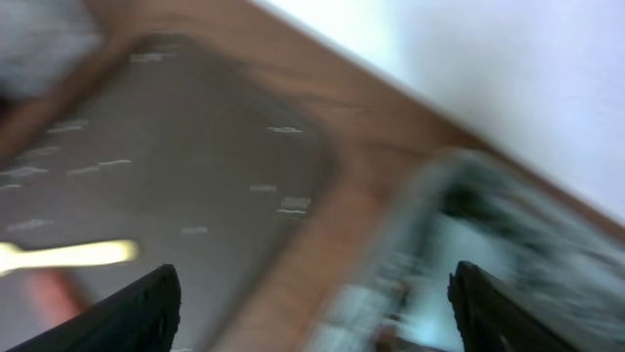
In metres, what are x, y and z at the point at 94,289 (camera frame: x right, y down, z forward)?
(-0.216, 0.116, 0.314)

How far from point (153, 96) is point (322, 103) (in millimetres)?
206

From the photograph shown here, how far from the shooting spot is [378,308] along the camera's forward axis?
13.12 inches

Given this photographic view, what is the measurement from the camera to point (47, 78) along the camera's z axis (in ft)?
1.16

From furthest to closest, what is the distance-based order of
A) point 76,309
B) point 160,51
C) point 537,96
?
point 160,51, point 537,96, point 76,309

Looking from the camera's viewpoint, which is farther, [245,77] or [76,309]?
[245,77]

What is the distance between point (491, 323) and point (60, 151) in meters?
0.43

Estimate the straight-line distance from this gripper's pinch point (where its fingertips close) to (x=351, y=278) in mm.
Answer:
271

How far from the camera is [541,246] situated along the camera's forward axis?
344mm

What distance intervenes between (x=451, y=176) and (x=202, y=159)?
266mm

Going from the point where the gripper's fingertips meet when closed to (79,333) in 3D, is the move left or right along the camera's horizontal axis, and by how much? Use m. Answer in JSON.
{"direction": "left", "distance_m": 0.044}

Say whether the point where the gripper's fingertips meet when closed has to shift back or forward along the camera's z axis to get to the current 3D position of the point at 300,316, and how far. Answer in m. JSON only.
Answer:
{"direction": "forward", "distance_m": 0.238}

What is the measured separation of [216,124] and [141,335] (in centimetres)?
32.0

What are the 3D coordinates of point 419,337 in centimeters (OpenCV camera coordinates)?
(11.4, 16.9, 32.6)

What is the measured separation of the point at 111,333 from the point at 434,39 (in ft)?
1.23

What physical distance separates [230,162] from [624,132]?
1.338 feet

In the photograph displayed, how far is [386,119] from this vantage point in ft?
1.34

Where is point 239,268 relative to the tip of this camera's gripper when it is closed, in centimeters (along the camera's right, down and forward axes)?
(-7.4, 6.5, 24.2)

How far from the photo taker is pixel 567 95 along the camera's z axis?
312 mm

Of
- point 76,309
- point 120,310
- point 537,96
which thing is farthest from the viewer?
point 537,96

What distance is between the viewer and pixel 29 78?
33.6cm

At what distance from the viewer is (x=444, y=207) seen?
0.36 metres

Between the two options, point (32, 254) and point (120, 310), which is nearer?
point (120, 310)

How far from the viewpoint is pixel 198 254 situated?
336 millimetres

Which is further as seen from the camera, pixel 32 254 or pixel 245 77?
pixel 245 77

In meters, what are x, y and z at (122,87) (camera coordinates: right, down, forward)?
(-0.225, -0.104, 0.378)

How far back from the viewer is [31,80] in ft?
1.11
